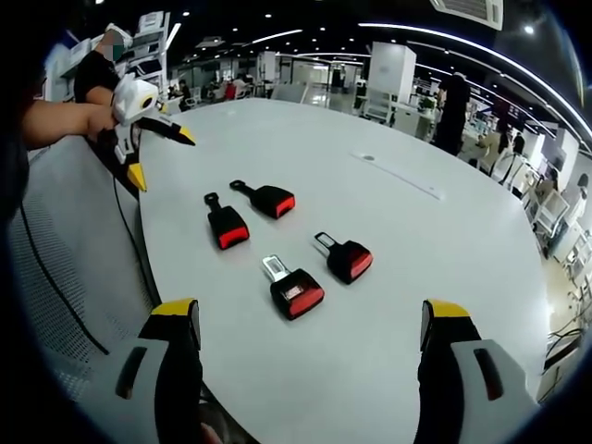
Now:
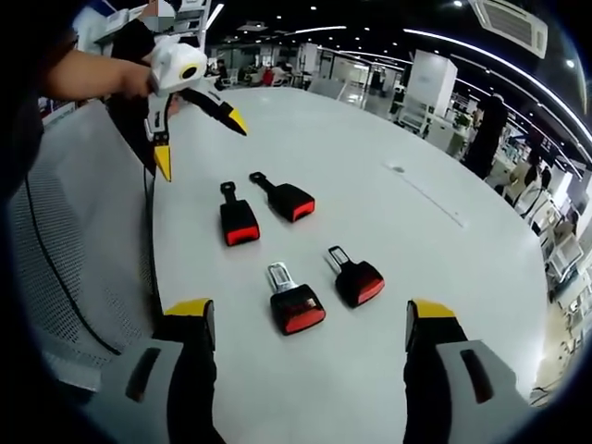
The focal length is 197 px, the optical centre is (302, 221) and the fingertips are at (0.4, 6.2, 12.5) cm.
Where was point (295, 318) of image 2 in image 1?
[296, 301]
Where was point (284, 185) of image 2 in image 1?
[263, 187]
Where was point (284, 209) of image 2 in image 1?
[267, 208]
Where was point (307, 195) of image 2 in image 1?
[286, 192]
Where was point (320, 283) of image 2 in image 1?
[313, 266]
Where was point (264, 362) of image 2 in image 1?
[274, 348]
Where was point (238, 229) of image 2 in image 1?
[228, 233]
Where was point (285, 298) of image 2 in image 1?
[284, 285]
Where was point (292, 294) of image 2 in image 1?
[290, 280]
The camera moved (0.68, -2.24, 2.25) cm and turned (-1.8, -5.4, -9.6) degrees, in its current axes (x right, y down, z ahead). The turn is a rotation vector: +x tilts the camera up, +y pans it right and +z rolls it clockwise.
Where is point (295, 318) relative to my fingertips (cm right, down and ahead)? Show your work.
Same point in image 1: (296, 301)
Lens distortion: too large to triangulate
Depth by eye: about 19.0 cm
Right of the camera: about -0.8 cm
Down from the camera: about 10.2 cm
From the fingertips = (right, down, depth) - fingertips = (-0.8, 10.2, 19.0) - (0.4, 6.2, 12.5) = (-1.2, 4.0, 6.5) cm
Between the fingers? no
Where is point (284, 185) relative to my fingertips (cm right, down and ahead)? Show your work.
Same point in image 1: (263, 187)
Lens distortion: small
With the camera's turn undone = (263, 187) rotated by (1.8, 5.4, 9.6) degrees = (288, 177)
Parallax in y = 177 - 185 = -8 px, too small to triangulate
Depth by eye: about 35.5 cm
Right of the camera = (x - centre x) * depth / focal length = (284 - 302) * 35.5 / 197 = -3.2 cm
Down from the camera = (y - centre y) * depth / focal length = (185 - 221) * 35.5 / 197 = -6.5 cm
From the fingertips = (right, down, depth) - fingertips = (-3.2, -6.5, 35.5) - (0.4, 6.2, 12.5) = (-3.6, -12.7, 23.0) cm
Between the fingers? no
